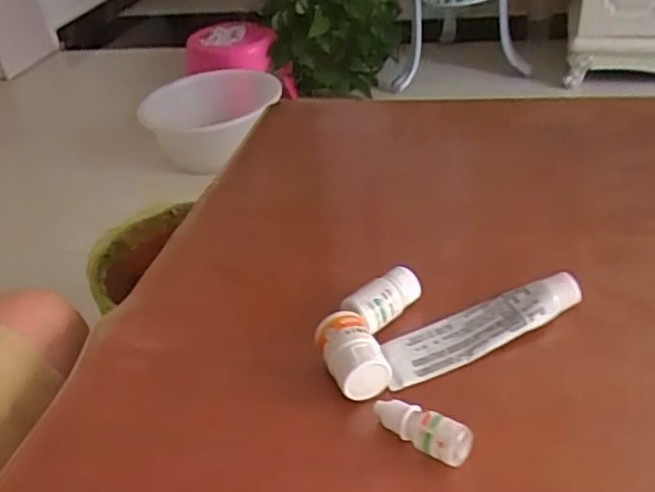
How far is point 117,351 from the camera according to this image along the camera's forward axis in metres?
0.429

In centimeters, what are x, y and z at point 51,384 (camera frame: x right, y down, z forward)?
(-20.9, 10.5, 47.3)

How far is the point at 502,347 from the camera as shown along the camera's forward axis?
0.389 metres

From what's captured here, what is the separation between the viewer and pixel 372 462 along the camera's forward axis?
1.106 feet

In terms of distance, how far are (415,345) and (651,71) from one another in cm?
159.6

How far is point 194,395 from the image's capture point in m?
0.396

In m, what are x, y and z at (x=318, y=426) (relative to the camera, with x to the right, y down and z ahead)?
(-0.005, 0.103, 0.357)

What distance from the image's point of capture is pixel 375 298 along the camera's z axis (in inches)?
15.77

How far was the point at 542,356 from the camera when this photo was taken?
0.385 m

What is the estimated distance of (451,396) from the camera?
375 millimetres

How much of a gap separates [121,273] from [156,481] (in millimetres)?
592

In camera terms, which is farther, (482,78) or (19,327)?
(482,78)

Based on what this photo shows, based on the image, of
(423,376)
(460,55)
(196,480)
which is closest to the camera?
(196,480)

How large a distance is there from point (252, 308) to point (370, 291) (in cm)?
10.0

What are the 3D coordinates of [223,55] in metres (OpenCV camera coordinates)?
(-0.293, -0.533, 1.748)

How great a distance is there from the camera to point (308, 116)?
776mm

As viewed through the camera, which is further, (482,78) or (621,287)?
(482,78)

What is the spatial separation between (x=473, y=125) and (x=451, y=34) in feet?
4.739

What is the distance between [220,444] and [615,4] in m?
1.515

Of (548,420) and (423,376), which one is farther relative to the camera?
(423,376)

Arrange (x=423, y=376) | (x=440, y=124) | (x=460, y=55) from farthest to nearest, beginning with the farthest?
(x=460, y=55)
(x=440, y=124)
(x=423, y=376)

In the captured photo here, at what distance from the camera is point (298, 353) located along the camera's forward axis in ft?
1.311

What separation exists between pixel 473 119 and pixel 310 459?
0.465 m
